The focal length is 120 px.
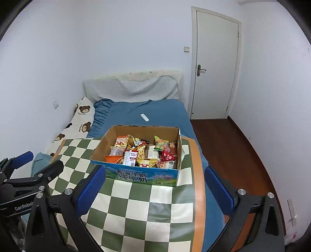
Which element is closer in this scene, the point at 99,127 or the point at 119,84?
the point at 99,127

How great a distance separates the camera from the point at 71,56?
1.10 metres

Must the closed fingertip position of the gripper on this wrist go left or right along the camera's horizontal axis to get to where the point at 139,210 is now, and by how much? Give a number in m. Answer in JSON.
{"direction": "left", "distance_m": 0.054}

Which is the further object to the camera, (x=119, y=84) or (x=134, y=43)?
(x=119, y=84)

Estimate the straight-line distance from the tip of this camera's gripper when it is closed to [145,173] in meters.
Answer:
0.27

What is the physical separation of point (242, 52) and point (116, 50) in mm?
1926

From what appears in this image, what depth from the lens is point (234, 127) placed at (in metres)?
1.90

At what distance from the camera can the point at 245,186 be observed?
104.3 centimetres

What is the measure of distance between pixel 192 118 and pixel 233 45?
152.6cm

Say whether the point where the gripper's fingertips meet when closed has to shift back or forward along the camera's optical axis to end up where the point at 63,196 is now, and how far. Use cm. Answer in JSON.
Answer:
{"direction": "back", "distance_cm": 7.4}

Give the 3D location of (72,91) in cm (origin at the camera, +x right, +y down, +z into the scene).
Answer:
(-112.4, -53.2, 128.8)

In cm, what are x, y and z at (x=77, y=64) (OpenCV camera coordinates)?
(-113.8, -99.8, 130.5)

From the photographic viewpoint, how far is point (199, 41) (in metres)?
1.25

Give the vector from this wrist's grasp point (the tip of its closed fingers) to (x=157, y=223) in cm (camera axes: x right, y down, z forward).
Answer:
(0.8, 26.6, 18.2)

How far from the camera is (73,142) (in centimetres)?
62.7

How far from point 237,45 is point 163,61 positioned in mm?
1266

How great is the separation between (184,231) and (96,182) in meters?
0.37

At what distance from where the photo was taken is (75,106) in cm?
140.5

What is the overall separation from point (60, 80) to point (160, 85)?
1.35 m

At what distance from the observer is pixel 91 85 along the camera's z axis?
1576 mm

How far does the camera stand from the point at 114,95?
1.68 m

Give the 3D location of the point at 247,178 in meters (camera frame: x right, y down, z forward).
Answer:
(1.205, 0.614, 1.117)

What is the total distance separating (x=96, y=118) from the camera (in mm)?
1422

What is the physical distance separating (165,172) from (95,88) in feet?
5.75

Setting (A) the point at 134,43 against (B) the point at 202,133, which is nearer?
(A) the point at 134,43
